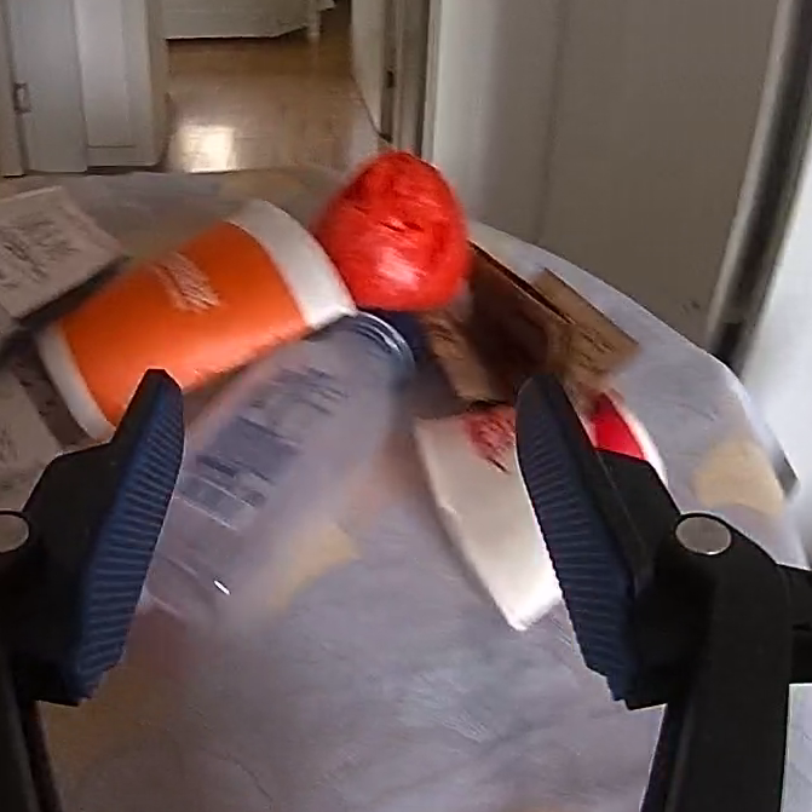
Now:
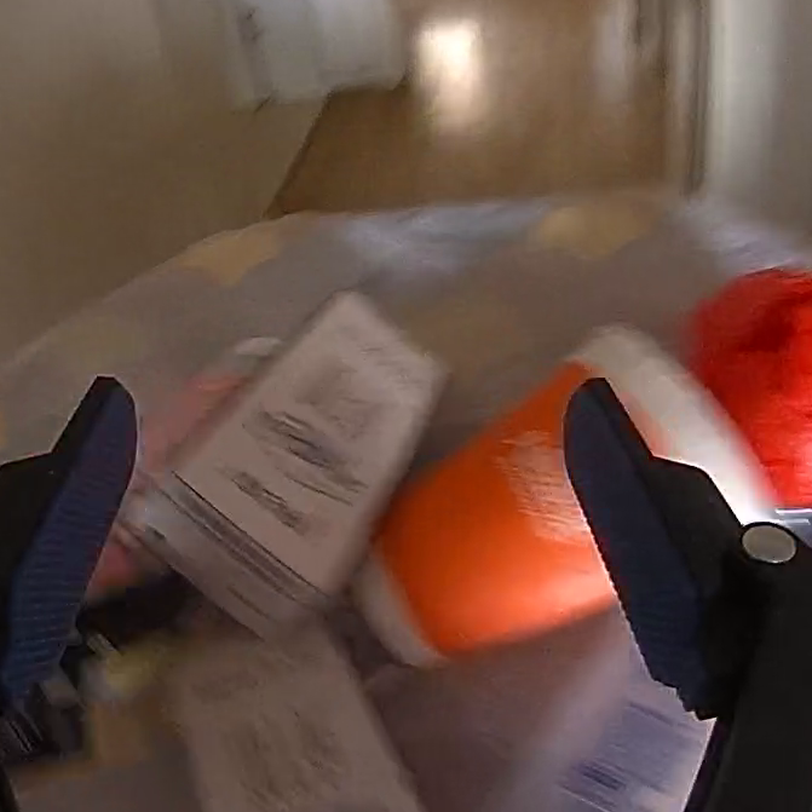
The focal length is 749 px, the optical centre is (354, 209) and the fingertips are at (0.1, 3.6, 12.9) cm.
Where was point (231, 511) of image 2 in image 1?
out of view
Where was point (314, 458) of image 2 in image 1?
[18, 253]
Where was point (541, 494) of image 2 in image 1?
[183, 281]
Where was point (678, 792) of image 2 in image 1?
[282, 483]
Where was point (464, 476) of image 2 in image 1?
[126, 278]
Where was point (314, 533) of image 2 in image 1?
[12, 287]
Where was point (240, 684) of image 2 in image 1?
out of view
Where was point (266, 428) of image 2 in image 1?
out of view
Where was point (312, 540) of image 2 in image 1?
[11, 289]
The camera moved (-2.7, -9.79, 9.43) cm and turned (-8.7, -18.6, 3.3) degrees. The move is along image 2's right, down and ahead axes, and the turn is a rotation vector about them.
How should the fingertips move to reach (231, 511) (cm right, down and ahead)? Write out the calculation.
In image 1: out of view, so can't triangulate
Depth ≈ 18.6 cm
Right of the camera ≈ -3.3 cm
Down from the camera ≈ 8.0 cm
Offset = (right, down, depth) − fingertips = (-3.3, 8.0, 18.6) − (0.1, 3.6, 12.9) = (-3.4, 4.4, 5.7) cm
Between the fingers? no
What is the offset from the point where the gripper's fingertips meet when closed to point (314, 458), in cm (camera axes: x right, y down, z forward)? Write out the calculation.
In image 1: (18, 253)
Lens distortion: noticeable, but triangulation still works here
Without the rotation = (18, 253) rotated by (8.7, 18.6, -3.3) degrees = (281, 150)
Parallax in y = 150 − 458 = -308 px
Pixels from centre = 150 − 209 = -59 px
Depth = (focal length × move down − pixels from centre × move ahead) ÷ parallax = (749 × (-9.79) − (-59) × 9.43) ÷ (-308) = (-7332.71 − (-556.37)) ÷ (-308) = -6776.34 ÷ (-308) = 22.0 cm
Right of the camera ≈ -1.2 cm
Down from the camera ≈ 7.6 cm
Offset = (right, down, depth) − fingertips = (-1.2, 7.6, 22.0) − (0.1, 3.6, 12.9) = (-1.3, 4.0, 9.1) cm
Between the fingers? no
